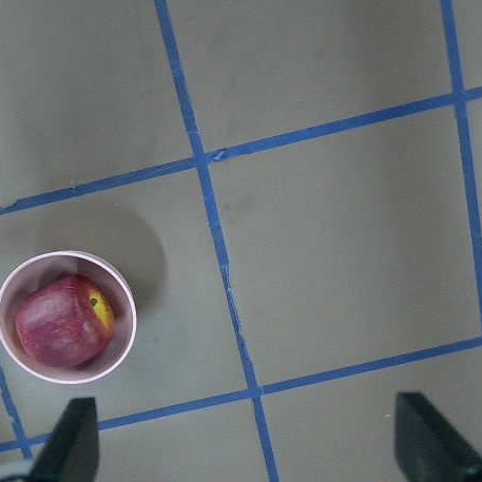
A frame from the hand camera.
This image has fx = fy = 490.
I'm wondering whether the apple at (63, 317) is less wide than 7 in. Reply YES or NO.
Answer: YES
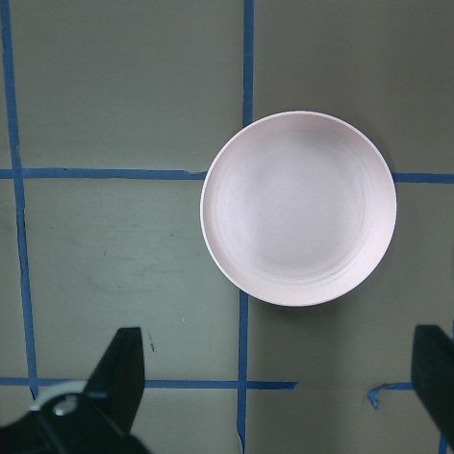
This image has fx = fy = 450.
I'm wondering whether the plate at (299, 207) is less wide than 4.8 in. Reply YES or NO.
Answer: NO
